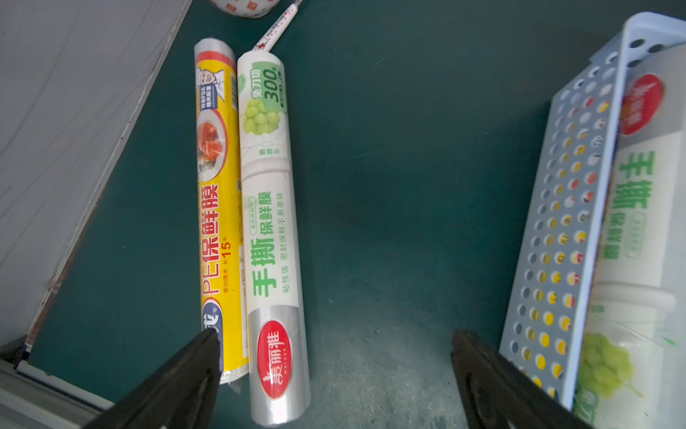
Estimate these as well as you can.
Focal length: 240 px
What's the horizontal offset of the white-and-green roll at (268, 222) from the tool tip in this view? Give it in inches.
Left: 2.3in.
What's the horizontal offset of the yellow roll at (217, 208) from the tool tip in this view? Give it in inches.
Left: 4.3in.
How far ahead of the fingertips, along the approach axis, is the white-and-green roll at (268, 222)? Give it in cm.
Approx. 11.1cm.
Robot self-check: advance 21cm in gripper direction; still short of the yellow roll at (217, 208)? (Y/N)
N.
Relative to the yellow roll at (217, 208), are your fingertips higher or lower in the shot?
Lower.
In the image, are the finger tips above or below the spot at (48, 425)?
Above.
